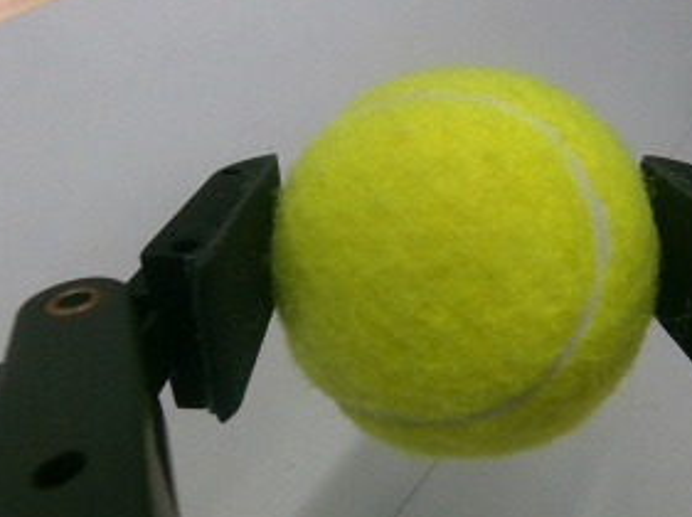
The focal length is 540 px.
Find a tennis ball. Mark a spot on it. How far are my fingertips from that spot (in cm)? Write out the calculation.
Where the fingertips would meet: pixel (446, 215), depth ≈ 10.8 cm
Tennis ball: pixel (464, 249), depth ≈ 7.9 cm
Forward = object depth - fingertip depth = 7.9 - 10.8 = -2.9 cm
Right of the fingertips ≈ 0.1 cm
Down from the fingertips ≈ 0.6 cm
Distance = √(forward² + right² + down²) = √((-2.9)² + 0.1² + 0.6²) = 3.0 cm
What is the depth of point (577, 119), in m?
0.09
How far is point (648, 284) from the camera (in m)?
0.09
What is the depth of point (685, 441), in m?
0.19
